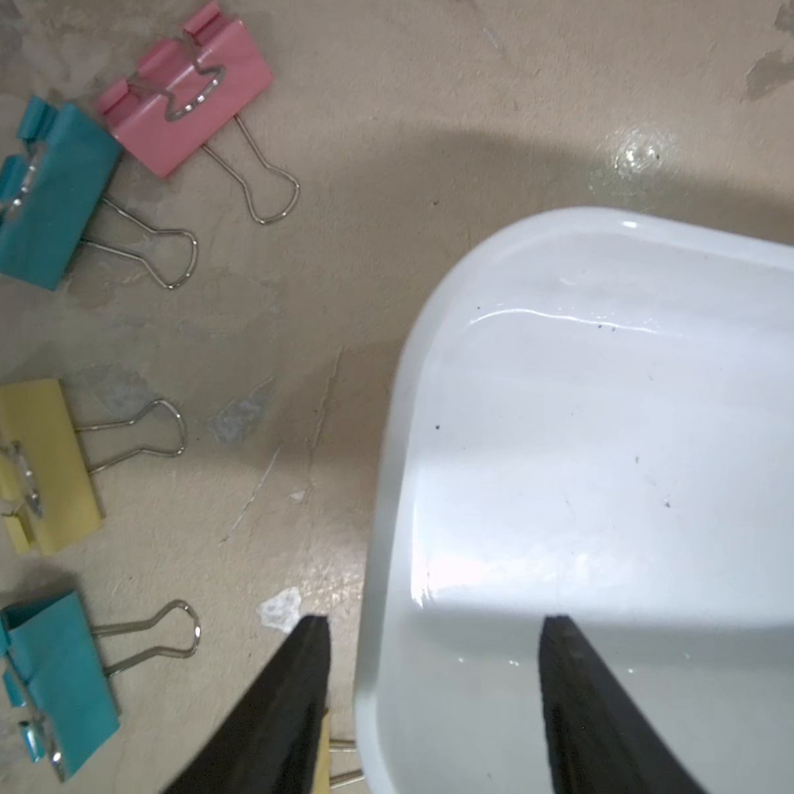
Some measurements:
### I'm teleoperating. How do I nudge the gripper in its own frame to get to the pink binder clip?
Left by 8.5 centimetres, up by 9.8 centimetres, forward by 9.7 centimetres

